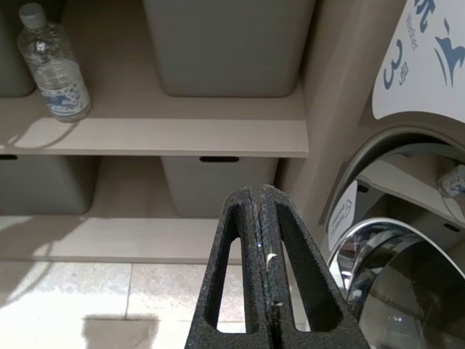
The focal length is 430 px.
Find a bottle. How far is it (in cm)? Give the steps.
Position in the image: (43, 39)
Endpoints: (27, 4), (75, 120)
Apparent size = sqrt((75 - 27)^2 + (120 - 4)^2) = 126 px
True size: about 18.9 cm
Depth = focal length * true size / apparent size = 430 * 18.9 / 126 = 64.5 cm
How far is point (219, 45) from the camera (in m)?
0.645
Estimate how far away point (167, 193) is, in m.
1.145
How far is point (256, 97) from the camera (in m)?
0.742
